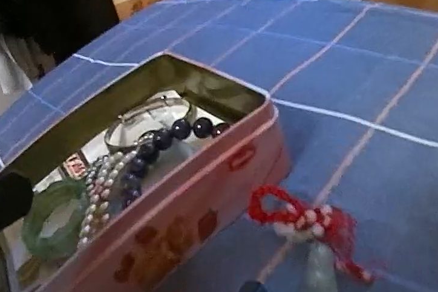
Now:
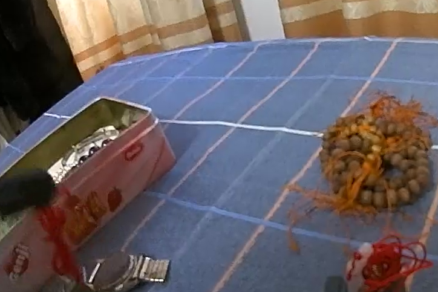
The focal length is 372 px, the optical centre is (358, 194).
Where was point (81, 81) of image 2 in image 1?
[117, 16]
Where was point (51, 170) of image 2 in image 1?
[87, 149]
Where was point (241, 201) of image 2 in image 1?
[422, 265]
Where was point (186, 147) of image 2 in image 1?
[302, 147]
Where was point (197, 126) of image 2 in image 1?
[311, 114]
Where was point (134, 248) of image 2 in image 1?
out of view
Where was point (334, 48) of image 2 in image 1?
out of view
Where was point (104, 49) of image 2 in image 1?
out of view
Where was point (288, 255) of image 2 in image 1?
out of view
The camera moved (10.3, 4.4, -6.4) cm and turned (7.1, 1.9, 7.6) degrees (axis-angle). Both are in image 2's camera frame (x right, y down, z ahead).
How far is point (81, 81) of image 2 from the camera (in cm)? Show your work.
Match in image 1: (117, 16)
Lens distortion: too large to triangulate
Depth ≈ 96.9 cm
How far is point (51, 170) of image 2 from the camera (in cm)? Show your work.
Match in image 1: (87, 149)
Lens distortion: too large to triangulate
Depth ≈ 28.8 cm
